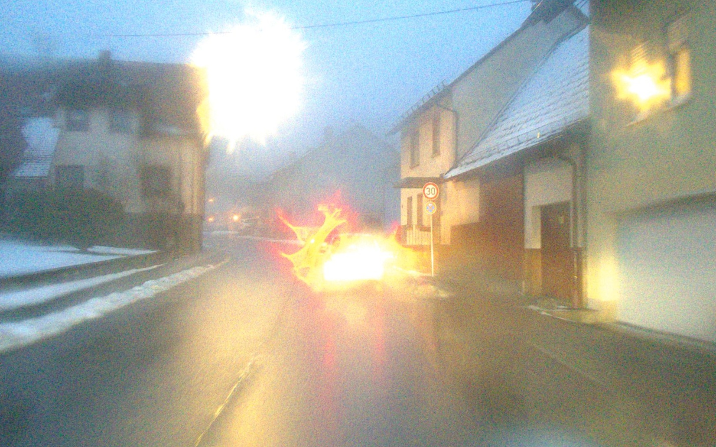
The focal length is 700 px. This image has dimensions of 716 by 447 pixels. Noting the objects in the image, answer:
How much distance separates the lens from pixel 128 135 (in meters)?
33.8

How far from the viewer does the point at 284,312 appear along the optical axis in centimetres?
1309

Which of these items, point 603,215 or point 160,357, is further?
point 603,215

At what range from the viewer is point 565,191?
51.1ft

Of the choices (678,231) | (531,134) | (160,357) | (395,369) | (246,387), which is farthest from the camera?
(531,134)

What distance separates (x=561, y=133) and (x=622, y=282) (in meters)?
3.54

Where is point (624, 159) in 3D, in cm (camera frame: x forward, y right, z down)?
(1278, 492, -113)

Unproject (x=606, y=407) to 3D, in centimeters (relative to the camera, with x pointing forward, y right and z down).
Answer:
(621, 223, 157)

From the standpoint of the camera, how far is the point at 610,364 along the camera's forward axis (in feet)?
26.9

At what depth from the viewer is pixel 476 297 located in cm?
1682

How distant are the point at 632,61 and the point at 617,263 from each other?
375 cm

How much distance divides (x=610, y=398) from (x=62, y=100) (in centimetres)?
3204

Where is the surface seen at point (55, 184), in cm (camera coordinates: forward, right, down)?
(3293, -1404, -173)

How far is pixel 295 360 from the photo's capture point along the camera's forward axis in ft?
27.6

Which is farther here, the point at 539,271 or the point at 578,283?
the point at 539,271

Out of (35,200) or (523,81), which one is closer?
(523,81)

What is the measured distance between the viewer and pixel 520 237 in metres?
18.1

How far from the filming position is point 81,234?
25.0 metres

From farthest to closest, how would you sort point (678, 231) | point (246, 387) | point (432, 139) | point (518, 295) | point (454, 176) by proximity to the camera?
1. point (432, 139)
2. point (454, 176)
3. point (518, 295)
4. point (678, 231)
5. point (246, 387)

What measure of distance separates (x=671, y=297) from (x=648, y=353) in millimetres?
2622

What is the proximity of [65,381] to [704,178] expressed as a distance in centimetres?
881

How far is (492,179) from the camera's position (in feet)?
67.9

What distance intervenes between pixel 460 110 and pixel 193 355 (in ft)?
58.5
